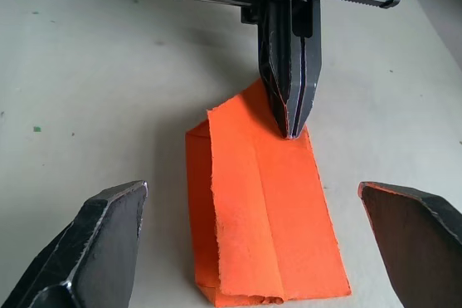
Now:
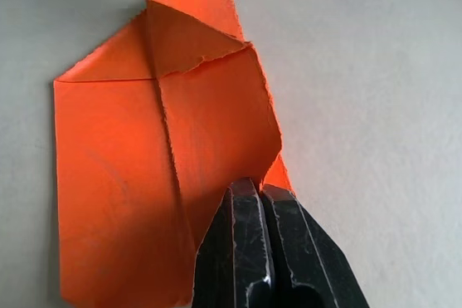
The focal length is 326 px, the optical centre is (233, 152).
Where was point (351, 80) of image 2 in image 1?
[375, 168]
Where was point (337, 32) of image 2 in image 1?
[366, 133]
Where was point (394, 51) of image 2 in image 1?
[404, 153]
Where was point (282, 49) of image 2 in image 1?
[331, 138]
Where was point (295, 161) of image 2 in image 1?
[338, 218]
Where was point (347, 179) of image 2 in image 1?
[372, 237]
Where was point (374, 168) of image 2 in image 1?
hidden
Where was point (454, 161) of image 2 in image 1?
hidden
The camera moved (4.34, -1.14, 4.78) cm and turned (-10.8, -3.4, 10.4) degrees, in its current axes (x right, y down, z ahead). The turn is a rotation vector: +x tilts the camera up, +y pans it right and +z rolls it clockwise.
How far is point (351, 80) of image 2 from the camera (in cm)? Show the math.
Same point in image 1: (375, 168)
Lens distortion: small
Without the rotation = (375, 168) rotated by (10.8, 3.4, -10.4) degrees = (396, 77)
Parallax in x = 396 − 351 = 45 px
Pixels from centre = 396 − 233 = 163 px
Depth = (focal length × move right − pixels from centre × move ahead) / parallax = (326 × 4.34 − 163 × 4.78) / 45 = (1414.84 − 779.14) / 45 = 635.7 / 45 = 14.1 cm
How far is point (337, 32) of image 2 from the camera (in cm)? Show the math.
Same point in image 1: (366, 133)
Lens distortion: small
Without the rotation = (366, 133) rotated by (10.8, 3.4, -10.4) degrees = (383, 41)
Parallax in x = 383 − 337 = 46 px
Pixels from centre = 383 − 233 = 150 px
Depth = (focal length × move right − pixels from centre × move ahead) / parallax = (326 × 4.34 − 150 × 4.78) / 46 = (1414.84 − 717) / 46 = 697.84 / 46 = 15.2 cm
